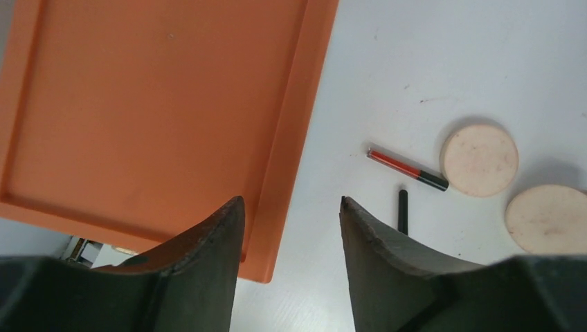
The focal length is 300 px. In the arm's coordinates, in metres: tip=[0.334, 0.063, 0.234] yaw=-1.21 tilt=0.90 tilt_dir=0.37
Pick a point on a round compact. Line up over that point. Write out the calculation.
Round compact: at (480, 150)
Where the gripper would land: (292, 201)
Error right in the picture ≈ 0.219 m
Error up in the picture ≈ 0.040 m
Picture right, in the arm's axes = (cos(yaw), sin(yaw)) = (cos(-1.21), sin(-1.21)) = (0.353, -0.936)
Picture up, in the arm's axes = (-sin(yaw), cos(yaw)) = (0.936, 0.353)
Move = error right × picture right + error up × picture up = 0.219 × (0.353, -0.936) + 0.040 × (0.936, 0.353) = (0.115, -0.191) m
Goal = tip + move = (0.334, 0.063) + (0.115, -0.191) = (0.449, -0.128) m
Length of the move = √(0.115² + (-0.191)²) = 0.223 m
Lined up already (within 0.02 m)? 0.223 ≥ 0.02, so no
